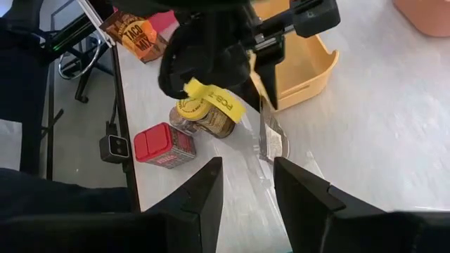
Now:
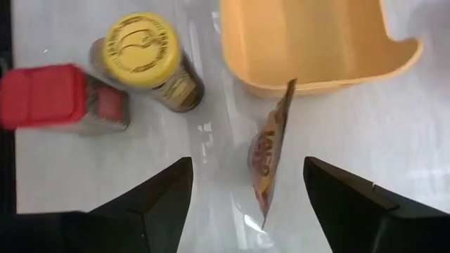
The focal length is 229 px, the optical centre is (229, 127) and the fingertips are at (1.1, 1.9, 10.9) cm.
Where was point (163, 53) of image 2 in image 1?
[203, 100]
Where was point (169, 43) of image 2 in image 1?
[205, 94]
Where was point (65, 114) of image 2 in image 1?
[163, 147]
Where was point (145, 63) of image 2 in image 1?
[195, 106]
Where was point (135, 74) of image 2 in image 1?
[191, 112]
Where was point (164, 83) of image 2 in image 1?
[207, 115]
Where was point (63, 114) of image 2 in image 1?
[163, 147]
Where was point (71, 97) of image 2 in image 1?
[165, 137]
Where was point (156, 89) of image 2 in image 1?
[203, 119]
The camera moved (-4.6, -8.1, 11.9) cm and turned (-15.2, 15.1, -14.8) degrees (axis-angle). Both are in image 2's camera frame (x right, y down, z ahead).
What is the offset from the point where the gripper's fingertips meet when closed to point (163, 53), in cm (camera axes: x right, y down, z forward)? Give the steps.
Same point in image 1: (203, 100)
Lens distortion: small
Without the rotation = (203, 100) rotated by (15.2, -15.1, 14.8) degrees = (152, 16)
Parallax in y = 16 - 53 = -37 px
Pixels from centre = 16 - 127 = -111 px
Depth = (focal length × move down - pixels from centre × move ahead) / parallax = (229 × (-8.1) - (-111) × 11.9) / (-37) = (-1854.9 - (-1320.9)) / (-37) = -534 / (-37) = 14.4 cm
Right of the camera = (x - centre x) × depth / focal length = (163 - 229) × 14.4 / 229 = -4.2 cm
Down from the camera = (y - centre y) × depth / focal length = (53 - 127) × 14.4 / 229 = -4.7 cm
From the fingertips = (right, down, depth) - fingertips = (-4.2, -4.7, 14.4) - (1.1, 1.9, 10.9) = (-5.3, -6.6, 3.5) cm
Between the fingers? no
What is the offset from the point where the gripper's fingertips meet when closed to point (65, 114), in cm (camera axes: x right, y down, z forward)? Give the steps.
Same point in image 1: (163, 147)
Lens distortion: small
Without the rotation = (163, 147) rotated by (15.2, -15.1, 14.8) degrees = (93, 56)
Parallax in y = 56 - 114 = -58 px
Pixels from centre = 56 - 127 = -71 px
Depth = (focal length × move down - pixels from centre × move ahead) / parallax = (229 × (-8.1) - (-71) × 11.9) / (-58) = (-1854.9 - (-844.9)) / (-58) = -1010 / (-58) = 17.4 cm
Right of the camera ≈ -12.6 cm
Down from the camera ≈ -1.0 cm
From the fingertips = (right, down, depth) - fingertips = (-12.6, -1.0, 17.4) - (1.1, 1.9, 10.9) = (-13.7, -2.9, 6.5) cm
Between the fingers? no
